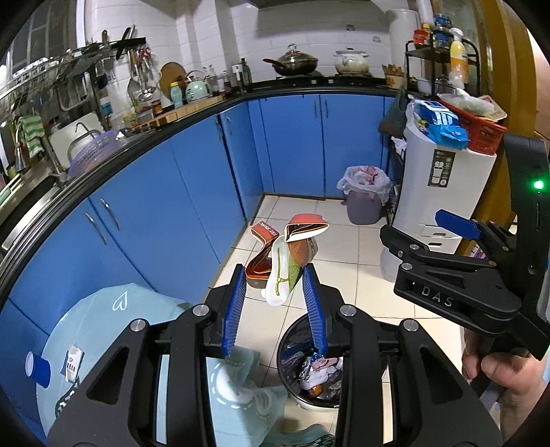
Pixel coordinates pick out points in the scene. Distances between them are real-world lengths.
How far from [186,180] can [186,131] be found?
20.4 cm

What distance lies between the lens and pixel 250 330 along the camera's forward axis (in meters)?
0.842

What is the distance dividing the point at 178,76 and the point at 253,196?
1.080 m

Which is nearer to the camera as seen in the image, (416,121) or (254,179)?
(416,121)

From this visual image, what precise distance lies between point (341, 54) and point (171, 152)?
1190 millimetres

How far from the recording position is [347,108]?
40.89 inches

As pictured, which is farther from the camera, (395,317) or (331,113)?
(331,113)

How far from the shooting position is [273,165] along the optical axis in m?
1.442

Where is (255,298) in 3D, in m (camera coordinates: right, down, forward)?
(-0.092, 0.368, 0.973)

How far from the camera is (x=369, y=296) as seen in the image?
2.889 ft

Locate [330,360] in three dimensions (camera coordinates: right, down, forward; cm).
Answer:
(15.9, 38.9, 48.8)

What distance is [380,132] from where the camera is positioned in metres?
0.995

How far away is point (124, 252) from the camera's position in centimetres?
53.4

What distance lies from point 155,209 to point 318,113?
999mm

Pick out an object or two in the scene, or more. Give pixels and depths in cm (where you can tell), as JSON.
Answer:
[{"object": "light blue table", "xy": [103, 320]}, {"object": "small packet", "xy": [72, 358]}, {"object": "black trash bin", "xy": [292, 347], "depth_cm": 44.0}, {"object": "blue cup", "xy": [38, 370]}]

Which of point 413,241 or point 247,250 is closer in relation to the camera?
point 413,241

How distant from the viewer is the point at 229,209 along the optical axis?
1.152 metres

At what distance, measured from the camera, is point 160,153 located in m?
0.639
